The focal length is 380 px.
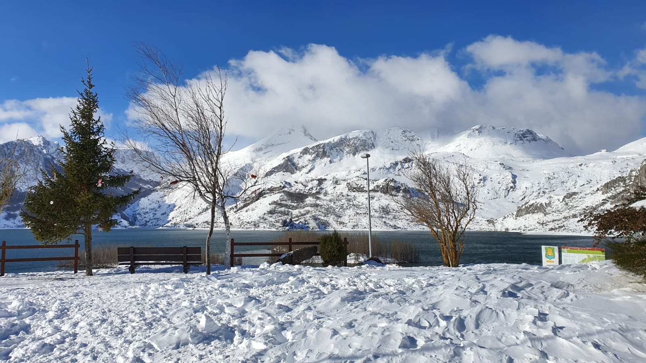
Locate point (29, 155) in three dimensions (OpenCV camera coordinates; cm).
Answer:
(-1290, -116, 1669)

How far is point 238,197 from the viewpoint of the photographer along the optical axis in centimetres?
1708

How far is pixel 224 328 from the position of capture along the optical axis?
22.0ft

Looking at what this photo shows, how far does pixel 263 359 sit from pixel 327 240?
1288cm

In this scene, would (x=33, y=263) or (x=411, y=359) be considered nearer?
(x=411, y=359)

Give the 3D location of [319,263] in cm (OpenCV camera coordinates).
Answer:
(-23, 632, 2920)

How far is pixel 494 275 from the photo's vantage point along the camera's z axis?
30.9 feet

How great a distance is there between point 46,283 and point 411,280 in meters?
11.7

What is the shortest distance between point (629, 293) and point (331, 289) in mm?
5820

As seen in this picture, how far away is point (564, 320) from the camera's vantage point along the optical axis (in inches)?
227

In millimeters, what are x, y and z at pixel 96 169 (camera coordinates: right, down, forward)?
(-9086, -477, 15211)

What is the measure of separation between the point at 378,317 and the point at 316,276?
4116mm

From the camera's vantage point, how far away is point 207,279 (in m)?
10.8

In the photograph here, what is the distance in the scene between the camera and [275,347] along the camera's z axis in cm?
568

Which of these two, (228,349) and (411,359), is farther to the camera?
(228,349)

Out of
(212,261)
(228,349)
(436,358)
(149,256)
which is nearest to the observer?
(436,358)

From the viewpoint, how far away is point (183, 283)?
10.2m

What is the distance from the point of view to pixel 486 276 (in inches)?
367

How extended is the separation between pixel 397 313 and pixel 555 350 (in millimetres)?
2411

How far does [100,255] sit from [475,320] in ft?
107

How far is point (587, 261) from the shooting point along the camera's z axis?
15.7 meters

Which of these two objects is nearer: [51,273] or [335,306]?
[335,306]

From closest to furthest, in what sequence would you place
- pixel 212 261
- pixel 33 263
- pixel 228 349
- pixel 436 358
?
pixel 436 358 < pixel 228 349 < pixel 212 261 < pixel 33 263
